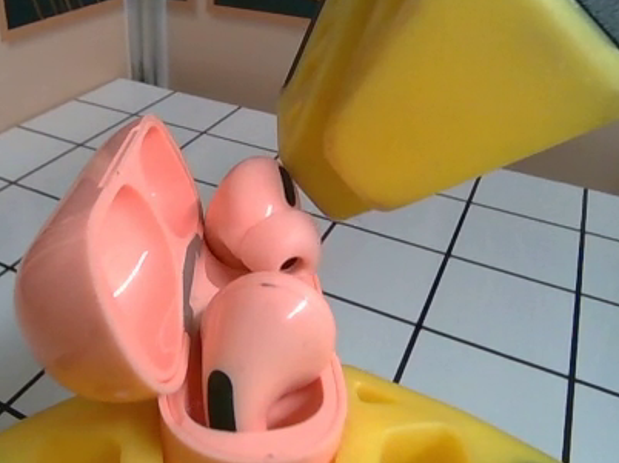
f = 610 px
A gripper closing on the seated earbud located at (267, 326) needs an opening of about 0.6in.
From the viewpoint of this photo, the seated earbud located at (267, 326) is 2.6in away.
